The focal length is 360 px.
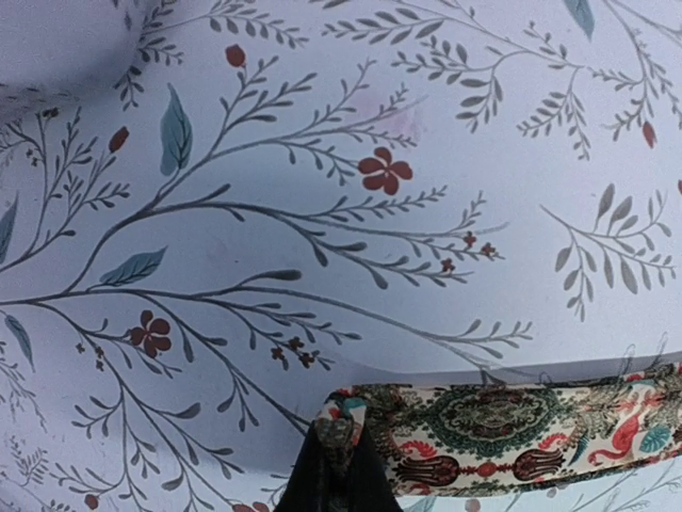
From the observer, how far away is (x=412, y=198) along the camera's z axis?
0.339 feet

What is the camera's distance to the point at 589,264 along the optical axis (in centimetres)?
10.0

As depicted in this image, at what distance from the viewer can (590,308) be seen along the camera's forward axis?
99 mm

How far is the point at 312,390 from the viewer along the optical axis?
104mm

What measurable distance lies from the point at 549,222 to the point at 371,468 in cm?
8.7

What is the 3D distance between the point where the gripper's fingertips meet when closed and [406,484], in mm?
31

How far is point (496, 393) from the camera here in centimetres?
9.7

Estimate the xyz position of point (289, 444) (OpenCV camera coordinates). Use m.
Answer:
(-0.015, 0.061, 0.104)

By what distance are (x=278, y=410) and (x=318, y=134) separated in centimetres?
8.5

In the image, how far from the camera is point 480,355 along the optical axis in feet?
0.332

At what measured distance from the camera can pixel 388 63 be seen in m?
0.104

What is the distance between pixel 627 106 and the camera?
9.9cm

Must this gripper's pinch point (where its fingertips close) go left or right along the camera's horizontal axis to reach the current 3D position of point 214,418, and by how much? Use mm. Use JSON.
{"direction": "left", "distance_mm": 40}

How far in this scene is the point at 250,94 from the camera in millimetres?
106

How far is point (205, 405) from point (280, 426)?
0.026 meters

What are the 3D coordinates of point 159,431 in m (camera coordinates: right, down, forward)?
(-0.063, 0.063, 0.106)

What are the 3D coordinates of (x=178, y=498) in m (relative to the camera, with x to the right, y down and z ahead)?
(-0.060, 0.093, 0.105)

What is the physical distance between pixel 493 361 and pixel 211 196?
0.100 metres

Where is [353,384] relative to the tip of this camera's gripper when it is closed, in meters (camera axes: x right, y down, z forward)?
(0.004, -0.012, 0.009)

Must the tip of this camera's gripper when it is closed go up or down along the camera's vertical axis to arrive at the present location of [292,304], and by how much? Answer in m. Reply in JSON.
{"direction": "up", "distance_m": 0.036}

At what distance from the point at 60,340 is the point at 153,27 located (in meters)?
0.126

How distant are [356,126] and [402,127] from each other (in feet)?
0.045
